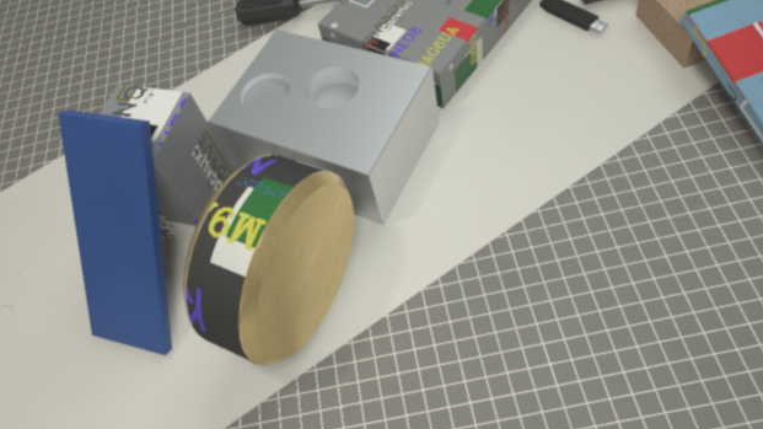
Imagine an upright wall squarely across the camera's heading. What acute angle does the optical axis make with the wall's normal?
Around 58°.
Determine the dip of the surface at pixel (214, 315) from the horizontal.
Around 60°.
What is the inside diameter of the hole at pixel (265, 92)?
Around 26 mm.
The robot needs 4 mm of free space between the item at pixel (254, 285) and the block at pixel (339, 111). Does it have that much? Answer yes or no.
Yes.
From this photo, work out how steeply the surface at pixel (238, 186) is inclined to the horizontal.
Around 10°.
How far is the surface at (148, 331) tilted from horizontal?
Around 54°.
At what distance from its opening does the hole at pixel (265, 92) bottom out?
Around 4 mm.
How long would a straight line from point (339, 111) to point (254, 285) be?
Around 110 mm.
